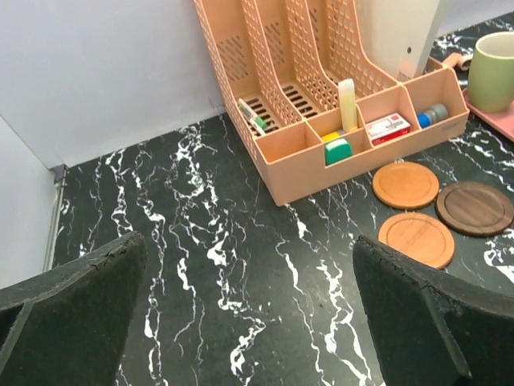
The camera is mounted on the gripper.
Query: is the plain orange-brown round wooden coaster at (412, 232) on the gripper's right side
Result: yes
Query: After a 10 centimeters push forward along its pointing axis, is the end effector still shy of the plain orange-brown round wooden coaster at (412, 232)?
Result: yes
